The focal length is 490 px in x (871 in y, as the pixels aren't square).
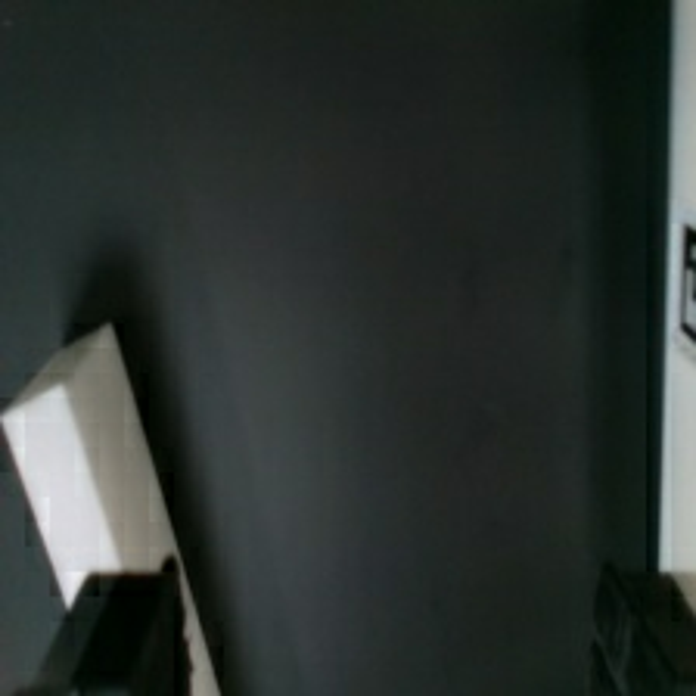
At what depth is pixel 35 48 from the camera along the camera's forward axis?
0.498ft

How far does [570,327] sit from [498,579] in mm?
59

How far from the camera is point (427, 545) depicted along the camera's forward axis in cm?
18.4

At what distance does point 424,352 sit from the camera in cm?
17.0

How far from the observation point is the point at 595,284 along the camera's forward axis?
0.538ft

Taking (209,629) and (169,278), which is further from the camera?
(209,629)

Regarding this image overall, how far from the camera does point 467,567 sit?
185mm

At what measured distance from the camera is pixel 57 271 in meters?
0.166

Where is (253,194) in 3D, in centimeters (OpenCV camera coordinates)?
(-3.3, -2.7, 16.0)

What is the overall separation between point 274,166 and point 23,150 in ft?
0.266

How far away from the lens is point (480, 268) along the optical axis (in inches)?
6.44

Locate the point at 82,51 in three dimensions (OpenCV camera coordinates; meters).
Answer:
(-0.083, -0.051, 0.152)

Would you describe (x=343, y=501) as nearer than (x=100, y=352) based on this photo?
No

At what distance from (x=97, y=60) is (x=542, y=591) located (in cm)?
18.5

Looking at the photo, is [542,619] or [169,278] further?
[542,619]

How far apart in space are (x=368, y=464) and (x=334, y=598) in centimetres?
3.5

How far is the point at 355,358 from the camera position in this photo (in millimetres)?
171

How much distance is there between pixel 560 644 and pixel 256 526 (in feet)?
0.393

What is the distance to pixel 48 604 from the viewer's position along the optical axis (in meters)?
0.193

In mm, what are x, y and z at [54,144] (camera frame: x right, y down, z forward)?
(-96, -36, 158)

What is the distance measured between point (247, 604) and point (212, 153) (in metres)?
0.098
